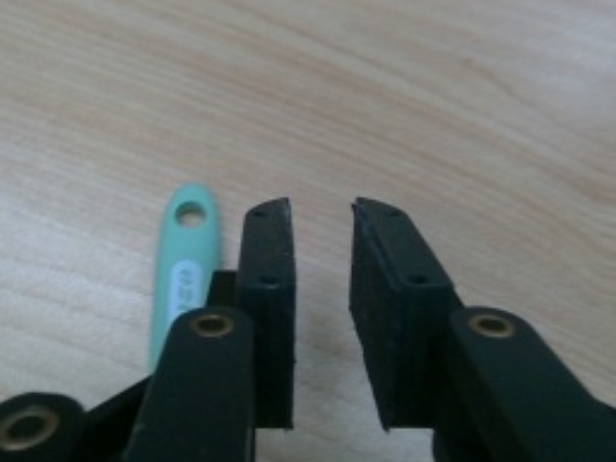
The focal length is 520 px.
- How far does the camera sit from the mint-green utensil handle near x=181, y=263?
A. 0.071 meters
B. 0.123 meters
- B. 0.123 meters
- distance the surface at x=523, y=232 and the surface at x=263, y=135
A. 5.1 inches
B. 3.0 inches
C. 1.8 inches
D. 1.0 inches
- B. 3.0 inches
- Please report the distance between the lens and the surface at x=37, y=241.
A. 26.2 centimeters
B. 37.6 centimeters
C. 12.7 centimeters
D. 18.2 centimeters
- C. 12.7 centimeters
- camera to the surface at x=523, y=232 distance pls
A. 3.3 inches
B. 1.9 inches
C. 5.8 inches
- C. 5.8 inches
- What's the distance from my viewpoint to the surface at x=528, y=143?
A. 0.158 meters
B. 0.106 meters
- A. 0.158 meters
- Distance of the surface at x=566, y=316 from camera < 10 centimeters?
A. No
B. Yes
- A. No
